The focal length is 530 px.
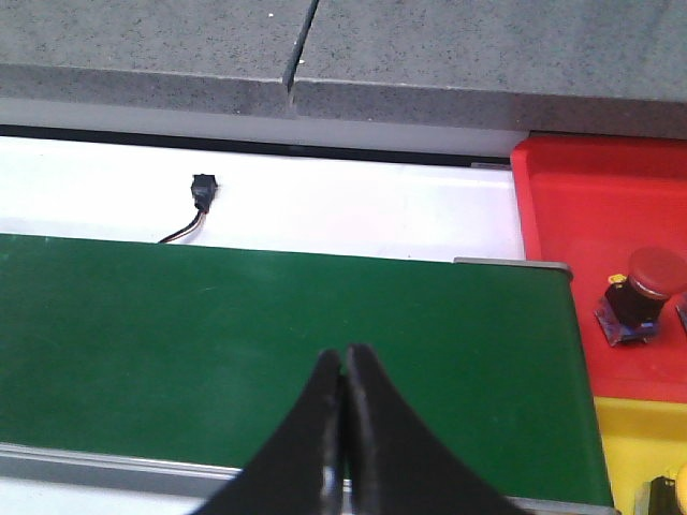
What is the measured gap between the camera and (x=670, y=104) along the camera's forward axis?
43.2cm

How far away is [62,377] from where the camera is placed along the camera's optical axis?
319 millimetres

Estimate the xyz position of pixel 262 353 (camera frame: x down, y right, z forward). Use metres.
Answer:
(0.067, -0.048, 0.325)

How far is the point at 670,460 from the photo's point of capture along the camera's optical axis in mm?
344

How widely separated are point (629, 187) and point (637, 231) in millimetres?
52

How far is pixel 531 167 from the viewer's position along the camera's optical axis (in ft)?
1.63

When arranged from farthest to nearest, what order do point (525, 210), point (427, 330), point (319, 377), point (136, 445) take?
point (525, 210)
point (427, 330)
point (136, 445)
point (319, 377)

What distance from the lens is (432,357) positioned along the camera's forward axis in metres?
0.32

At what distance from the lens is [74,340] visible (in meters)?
0.33

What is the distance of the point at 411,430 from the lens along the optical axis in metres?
0.08

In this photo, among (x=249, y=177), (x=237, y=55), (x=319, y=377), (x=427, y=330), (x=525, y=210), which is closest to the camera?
(x=319, y=377)

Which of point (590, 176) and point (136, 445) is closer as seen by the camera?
point (136, 445)

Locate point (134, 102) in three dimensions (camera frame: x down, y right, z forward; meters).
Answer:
(-0.134, -0.194, 0.502)

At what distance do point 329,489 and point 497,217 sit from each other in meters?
0.45

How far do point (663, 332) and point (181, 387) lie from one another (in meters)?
0.35

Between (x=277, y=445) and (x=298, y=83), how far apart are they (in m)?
0.42

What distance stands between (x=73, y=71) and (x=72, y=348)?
0.28 meters

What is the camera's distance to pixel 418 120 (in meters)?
0.48

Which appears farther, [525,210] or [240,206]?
[240,206]

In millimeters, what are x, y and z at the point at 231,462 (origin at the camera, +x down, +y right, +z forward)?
(117, -58, 286)

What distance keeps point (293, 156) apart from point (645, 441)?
0.38 m

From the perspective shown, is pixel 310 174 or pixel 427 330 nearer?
pixel 427 330

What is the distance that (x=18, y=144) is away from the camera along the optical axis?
56.1 cm
